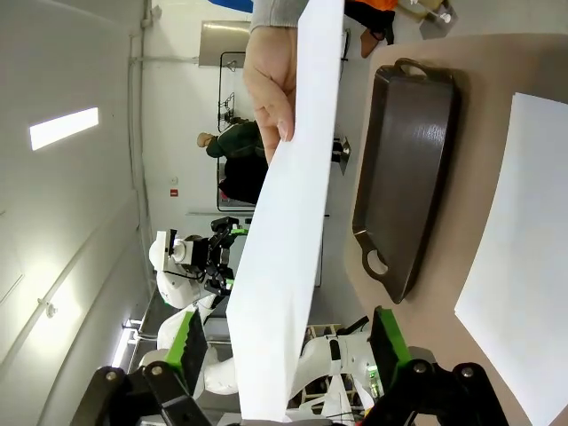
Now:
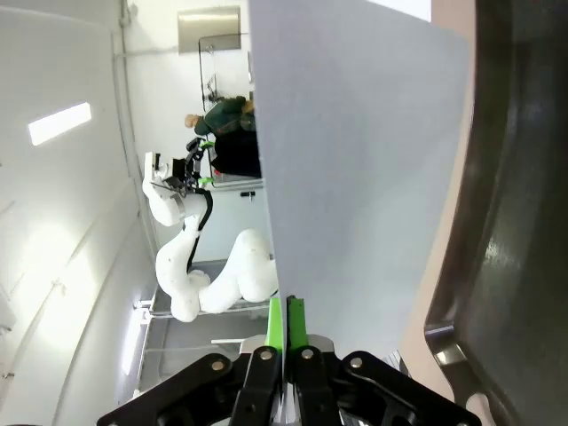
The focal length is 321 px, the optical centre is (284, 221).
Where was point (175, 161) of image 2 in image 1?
[195, 244]
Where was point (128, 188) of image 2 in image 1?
[130, 201]
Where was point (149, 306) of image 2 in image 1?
[138, 326]
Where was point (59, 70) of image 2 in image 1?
[69, 69]
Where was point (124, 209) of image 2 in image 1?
[123, 223]
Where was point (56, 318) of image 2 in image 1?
[40, 338]
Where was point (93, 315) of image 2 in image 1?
[80, 334]
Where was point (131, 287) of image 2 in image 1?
[122, 305]
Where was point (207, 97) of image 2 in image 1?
[223, 115]
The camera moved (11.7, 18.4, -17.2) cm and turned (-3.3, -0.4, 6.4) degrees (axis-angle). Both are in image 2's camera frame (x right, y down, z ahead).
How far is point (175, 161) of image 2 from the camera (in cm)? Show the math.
In image 1: (195, 244)
Lens distortion: too large to triangulate
Depth ≈ 78.9 cm
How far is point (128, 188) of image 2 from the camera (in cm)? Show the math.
In image 1: (130, 201)
Lens distortion: too large to triangulate
Depth ≈ 401.5 cm
